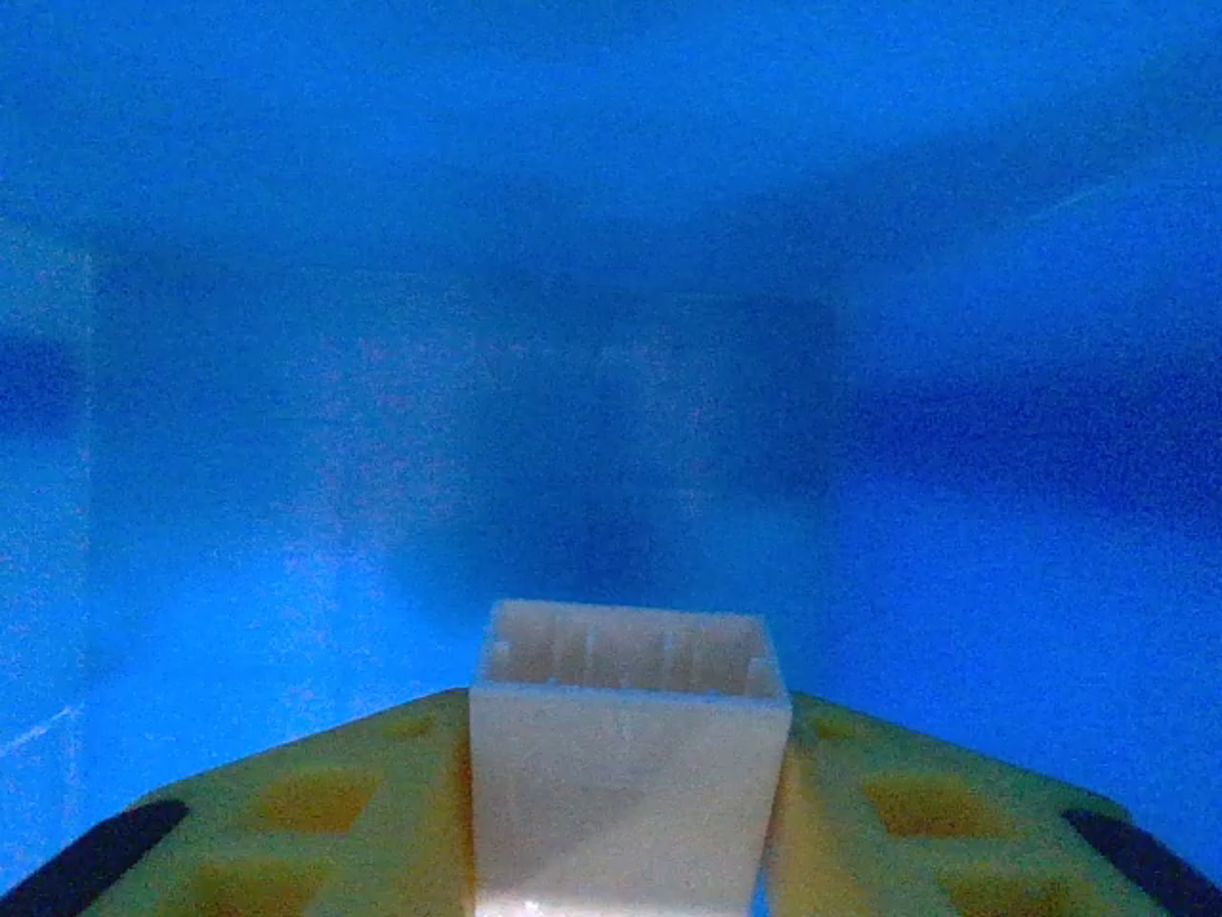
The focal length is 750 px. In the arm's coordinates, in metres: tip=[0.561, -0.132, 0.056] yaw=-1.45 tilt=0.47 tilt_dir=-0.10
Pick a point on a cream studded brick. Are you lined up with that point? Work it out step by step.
Cream studded brick: pixel (631, 755)
Where the gripper would land: (620, 730)
Offset right in the picture ≈ -0.001 m
Offset up in the picture ≈ 0.003 m
Picture right, in the arm's axes = (cos(yaw), sin(yaw)) = (cos(-1.45), sin(-1.45)) = (0.121, -0.993)
Picture up, in the arm's axes = (-sin(yaw), cos(yaw)) = (0.993, 0.121)
Move = offset right × picture right + offset up × picture up = -0.001 × (0.121, -0.993) + 0.003 × (0.993, 0.121) = (0.003, 0.001) m
Target = tip + move = (0.561, -0.132) + (0.003, 0.001) = (0.564, -0.131) m
Length of the move = √(0.003² + 0.001²) = 0.003 m
Lined up (within 0.02 m)? 0.003 < 0.02, so yes
